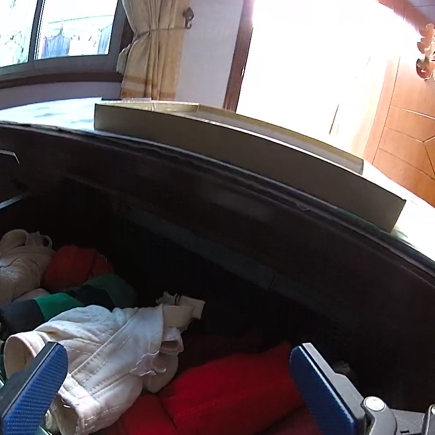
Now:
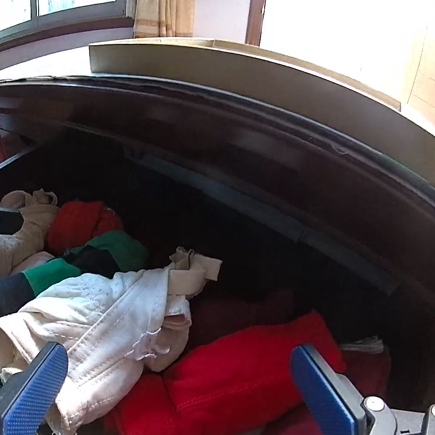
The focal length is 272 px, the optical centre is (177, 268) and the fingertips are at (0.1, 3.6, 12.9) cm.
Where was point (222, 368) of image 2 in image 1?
[212, 385]
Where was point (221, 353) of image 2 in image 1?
[210, 373]
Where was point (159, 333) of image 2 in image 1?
[157, 356]
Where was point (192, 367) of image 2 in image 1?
[186, 384]
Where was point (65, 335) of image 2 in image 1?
[79, 350]
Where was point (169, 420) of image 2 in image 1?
[168, 429]
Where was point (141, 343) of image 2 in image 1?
[143, 362]
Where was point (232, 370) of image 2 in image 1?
[222, 386]
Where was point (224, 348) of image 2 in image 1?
[212, 369]
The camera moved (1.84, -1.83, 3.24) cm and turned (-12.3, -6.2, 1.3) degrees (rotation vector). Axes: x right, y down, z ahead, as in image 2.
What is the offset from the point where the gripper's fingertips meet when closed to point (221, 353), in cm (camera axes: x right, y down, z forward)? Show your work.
In image 1: (210, 373)
Lens distortion: too large to triangulate
Depth: about 16.4 cm
Right of the camera: about 2.8 cm
Down from the camera: about 5.3 cm
From the fingertips = (right, down, depth) - fingertips = (2.8, 5.3, 16.4) - (0.1, 3.6, 12.9) = (2.7, 1.7, 3.5) cm
Would closing now pinch that exact spot? no
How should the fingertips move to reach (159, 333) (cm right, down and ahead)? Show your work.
In image 1: (157, 356)
Lens distortion: small
Corrected for the turn = (157, 356) rotated by (12.3, 6.2, -1.3) degrees = (188, 295)
Parallax in y = 295 - 333 = -38 px
Pixels from centre = 295 - 268 = 27 px
Depth = (focal length * move down - pixels from centre * move ahead) / parallax = (272 * (-1.83) - 27 * 3.24) / (-38) = (-497.76 - 87.48) / (-38) = -585.24 / (-38) = 15.4 cm
Right of the camera = (x - centre x) * depth / focal length = (159 - 177) * 15.4 / 272 = -1.0 cm
Down from the camera = (y - centre y) * depth / focal length = (333 - 268) * 15.4 / 272 = 3.7 cm
From the fingertips = (right, down, depth) - fingertips = (-1.0, 3.7, 15.4) - (0.1, 3.6, 12.9) = (-1.1, 0.1, 2.5) cm
Would closing now pinch that exact spot? no
